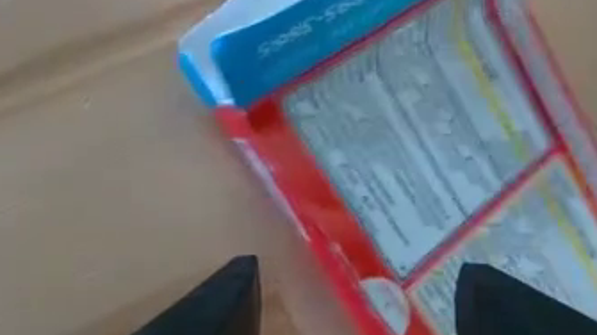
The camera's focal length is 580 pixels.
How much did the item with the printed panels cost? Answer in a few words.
Can't tell from the photo.
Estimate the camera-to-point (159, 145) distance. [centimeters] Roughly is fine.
14
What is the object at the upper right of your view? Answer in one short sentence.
It looks like a red, white and blue product box with printed text panels.
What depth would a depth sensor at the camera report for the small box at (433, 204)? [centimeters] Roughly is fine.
15
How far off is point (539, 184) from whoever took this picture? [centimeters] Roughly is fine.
16
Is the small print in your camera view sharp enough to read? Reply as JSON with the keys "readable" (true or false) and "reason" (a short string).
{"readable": false, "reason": "the image is blurry"}
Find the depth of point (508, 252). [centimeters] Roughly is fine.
16
